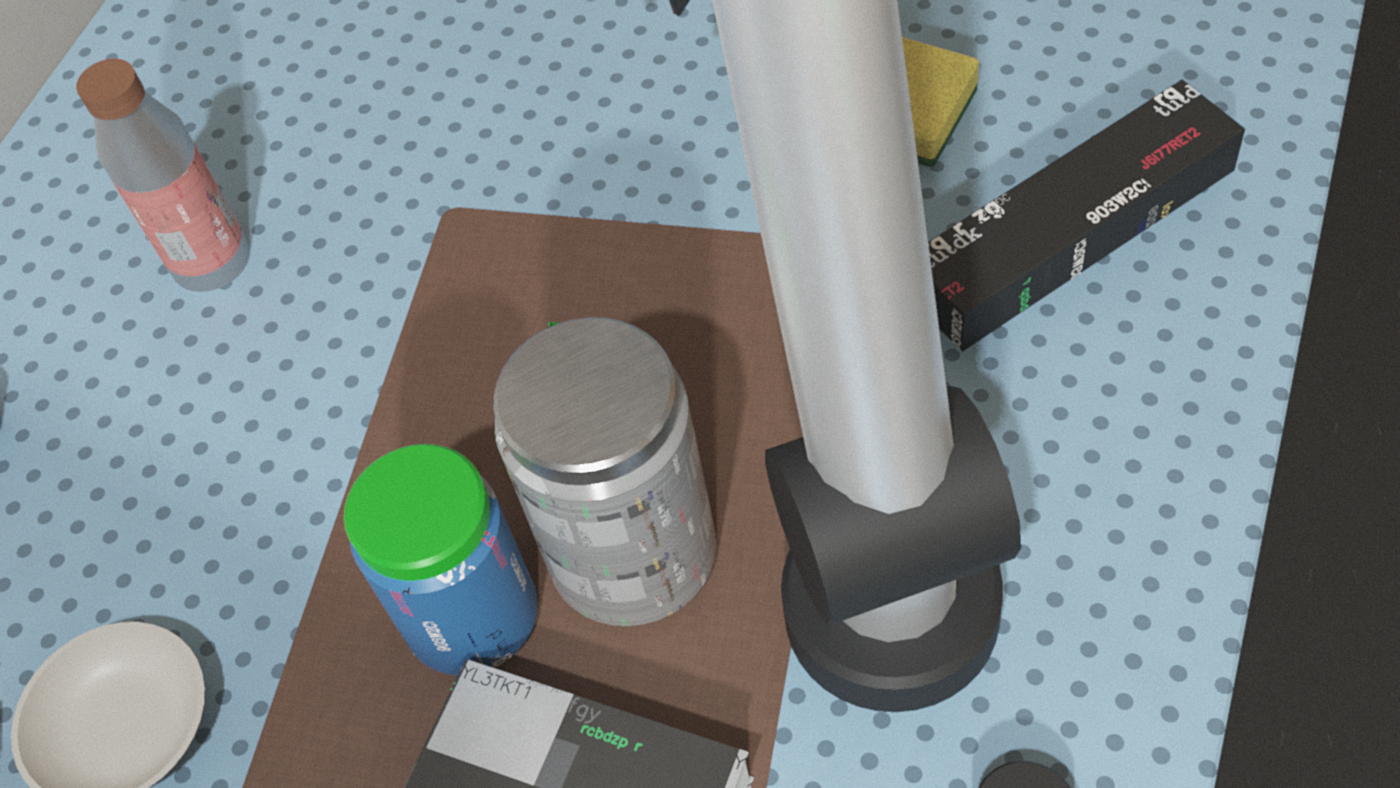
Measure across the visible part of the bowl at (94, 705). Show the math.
Physical span ≈ 8.9 cm
Opposite edges: (17, 705), (203, 705)
Apparent span = 203 − 17 = 186 px
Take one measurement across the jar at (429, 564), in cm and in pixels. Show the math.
Physical span ≈ 6.3 cm
Opposite edges: (373, 589), (509, 530)
Apparent span = √((509 − 373)² + (589 − 530)²) = 148 px
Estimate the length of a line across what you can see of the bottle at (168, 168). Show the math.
Physical span ≈ 4.6 cm
Opposite edges: (122, 197), (197, 150)
Apparent span = √((197 − 122)² + (197 − 150)²) = 89 px
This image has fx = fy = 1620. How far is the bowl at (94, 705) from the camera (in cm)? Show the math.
Depth = focal length × physical span ÷ apparent span = 1620 × 8.9 ÷ 186 = 77.5 cm
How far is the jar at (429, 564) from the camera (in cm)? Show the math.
Depth = focal length × physical span ÷ apparent span = 1620 × 6.3 ÷ 148 = 69.0 cm
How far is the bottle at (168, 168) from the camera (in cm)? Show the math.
Depth = focal length × physical span ÷ apparent span = 1620 × 4.6 ÷ 89 = 83.7 cm
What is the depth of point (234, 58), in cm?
102.0
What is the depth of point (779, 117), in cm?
52.3
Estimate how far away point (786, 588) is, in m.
0.742
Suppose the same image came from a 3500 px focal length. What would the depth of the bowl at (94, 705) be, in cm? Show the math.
Depth = focal length × physical span ÷ apparent span = 3500 × 8.9 ÷ 186 = 167.5 cm
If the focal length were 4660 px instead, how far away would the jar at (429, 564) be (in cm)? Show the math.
Depth = focal length × physical span ÷ apparent span = 4660 × 6.3 ÷ 148 = 198.4 cm
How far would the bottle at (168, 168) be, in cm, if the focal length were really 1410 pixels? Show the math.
Depth = focal length × physical span ÷ apparent span = 1410 × 4.6 ÷ 89 = 72.9 cm
